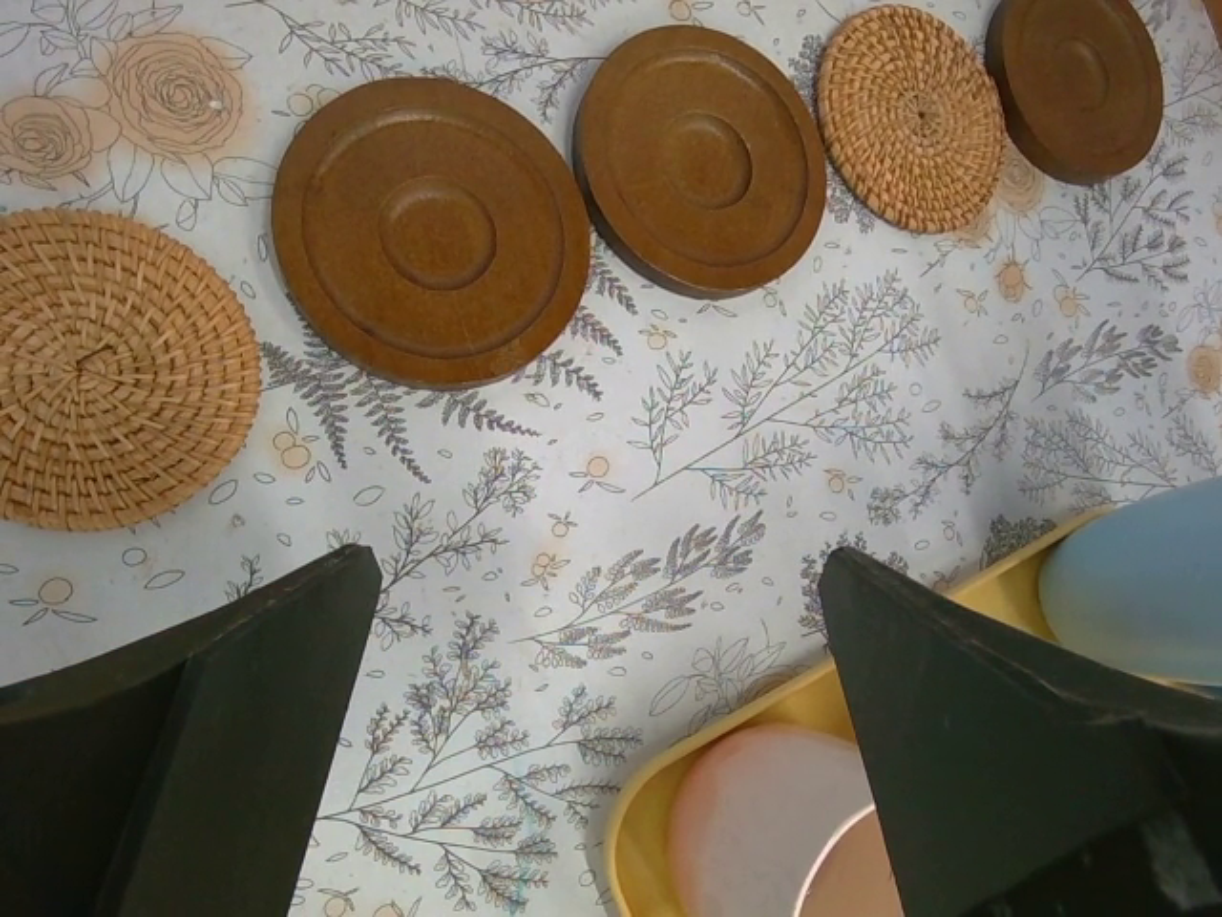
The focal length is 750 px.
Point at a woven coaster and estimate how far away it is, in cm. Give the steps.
Pixel: (128, 352)
Opposite edges: (129, 220), (129, 524)
Apparent size = 524 - 220 = 304 px
Actual size ≈ 9.4 cm
Depth = focal length · actual size / apparent size = 750 · 9.4 / 304 = 23.2 cm
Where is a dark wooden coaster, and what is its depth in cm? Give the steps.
Pixel: (430, 228)
Opposite edges: (273, 233), (587, 233)
Apparent size = 587 - 273 = 314 px
Actual size ≈ 10.6 cm
Depth = focal length · actual size / apparent size = 750 · 10.6 / 314 = 25.3 cm
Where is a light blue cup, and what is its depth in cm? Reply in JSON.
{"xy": [1131, 587], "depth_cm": 29.0}
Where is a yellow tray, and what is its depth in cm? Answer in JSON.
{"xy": [1003, 593], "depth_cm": 33.9}
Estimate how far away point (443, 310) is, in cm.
25.6
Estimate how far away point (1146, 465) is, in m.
0.383
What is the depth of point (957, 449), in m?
0.340
